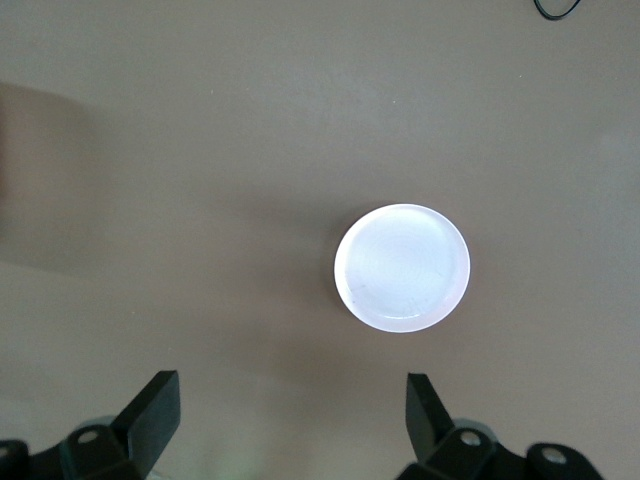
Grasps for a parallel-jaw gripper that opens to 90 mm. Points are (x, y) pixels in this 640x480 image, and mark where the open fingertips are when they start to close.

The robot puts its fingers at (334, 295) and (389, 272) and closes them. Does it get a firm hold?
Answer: Yes

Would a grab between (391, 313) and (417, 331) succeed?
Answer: No

